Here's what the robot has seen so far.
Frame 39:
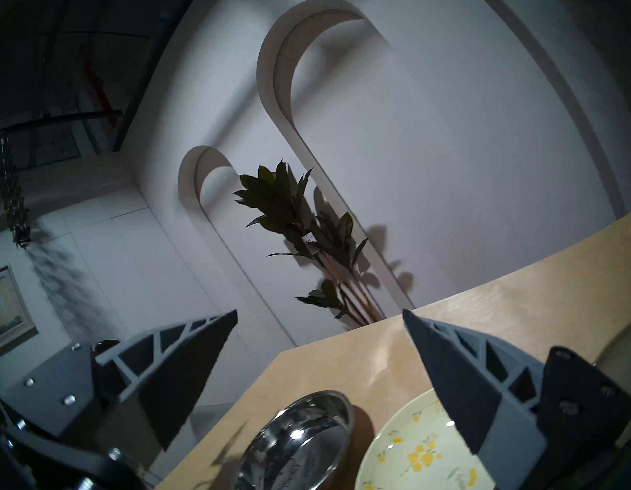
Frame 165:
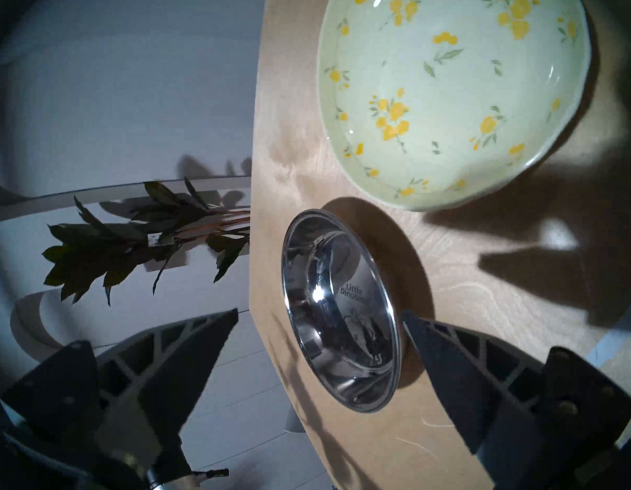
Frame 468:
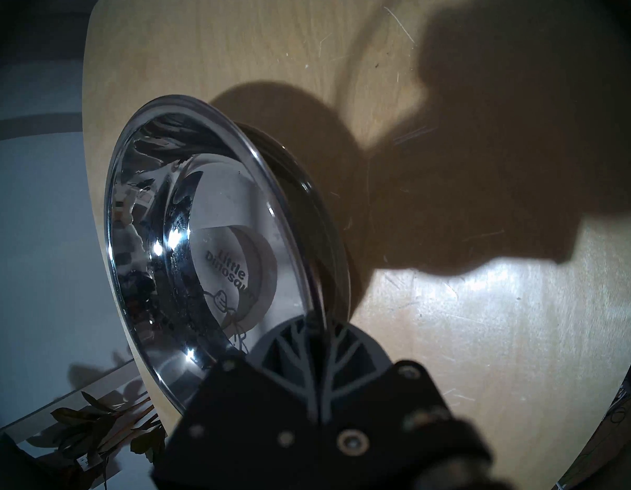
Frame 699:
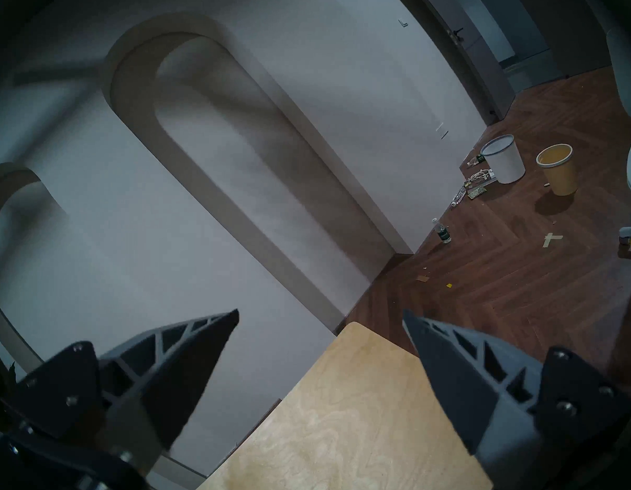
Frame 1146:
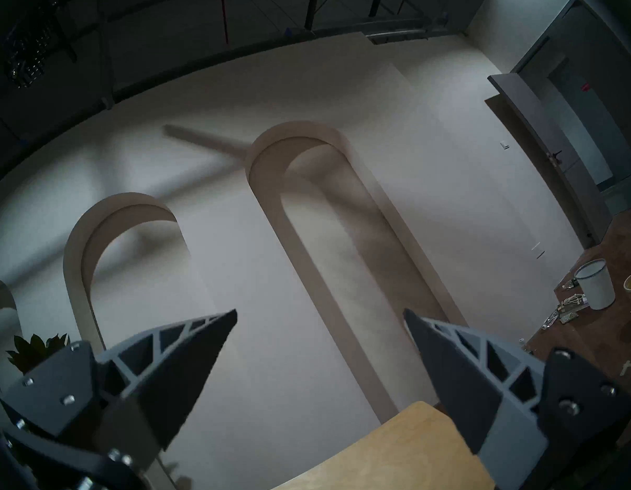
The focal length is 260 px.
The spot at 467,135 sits 7.4 feet from the camera.
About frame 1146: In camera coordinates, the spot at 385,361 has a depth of 5.2 feet.
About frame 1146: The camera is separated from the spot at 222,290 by 4.6 feet.
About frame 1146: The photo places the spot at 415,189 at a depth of 5.7 feet.
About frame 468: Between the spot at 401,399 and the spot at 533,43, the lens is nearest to the spot at 401,399.
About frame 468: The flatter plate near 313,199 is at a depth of 0.4 feet.
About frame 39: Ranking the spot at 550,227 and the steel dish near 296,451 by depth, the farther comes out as the spot at 550,227.
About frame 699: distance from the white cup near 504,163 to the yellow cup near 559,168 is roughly 1.5 feet
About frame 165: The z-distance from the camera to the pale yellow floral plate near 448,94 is 0.4 feet.
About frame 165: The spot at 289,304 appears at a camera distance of 1.1 feet.
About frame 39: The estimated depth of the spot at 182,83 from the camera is 5.9 feet.
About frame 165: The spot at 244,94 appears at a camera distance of 4.5 feet.
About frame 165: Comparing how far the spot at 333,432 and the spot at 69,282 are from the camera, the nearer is the spot at 333,432.
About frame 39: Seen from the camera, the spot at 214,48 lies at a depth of 5.2 feet.
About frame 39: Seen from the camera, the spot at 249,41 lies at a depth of 4.8 feet.
